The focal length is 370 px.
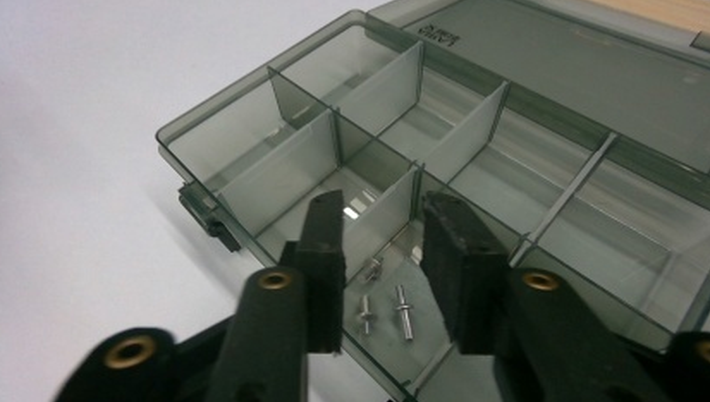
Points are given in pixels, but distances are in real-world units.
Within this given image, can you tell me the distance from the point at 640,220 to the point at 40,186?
30.8 centimetres

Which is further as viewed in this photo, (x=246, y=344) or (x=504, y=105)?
(x=504, y=105)

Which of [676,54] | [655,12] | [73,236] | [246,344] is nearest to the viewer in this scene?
[246,344]

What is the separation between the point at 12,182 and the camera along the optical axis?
0.207m

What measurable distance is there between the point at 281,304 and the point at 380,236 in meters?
0.098

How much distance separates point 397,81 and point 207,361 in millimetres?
161

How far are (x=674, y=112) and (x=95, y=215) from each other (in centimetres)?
31.4

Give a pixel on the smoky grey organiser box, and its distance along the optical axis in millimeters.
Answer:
[272,114], 207 millimeters

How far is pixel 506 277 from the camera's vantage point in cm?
7.2

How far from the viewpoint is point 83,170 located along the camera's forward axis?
0.209m

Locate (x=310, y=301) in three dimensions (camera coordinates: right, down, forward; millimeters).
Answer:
(-9, 20, 75)

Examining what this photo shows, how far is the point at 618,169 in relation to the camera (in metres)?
0.177

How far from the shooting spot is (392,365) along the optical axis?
144 mm

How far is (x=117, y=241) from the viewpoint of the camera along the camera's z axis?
18.3cm

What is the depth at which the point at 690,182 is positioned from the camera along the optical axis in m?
0.140

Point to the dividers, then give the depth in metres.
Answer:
(470, 134), 0.170 metres

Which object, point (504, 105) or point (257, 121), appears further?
point (257, 121)

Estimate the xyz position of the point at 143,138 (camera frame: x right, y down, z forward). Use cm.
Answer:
(-12.7, -3.8, 22.1)

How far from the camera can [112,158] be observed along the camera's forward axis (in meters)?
0.213
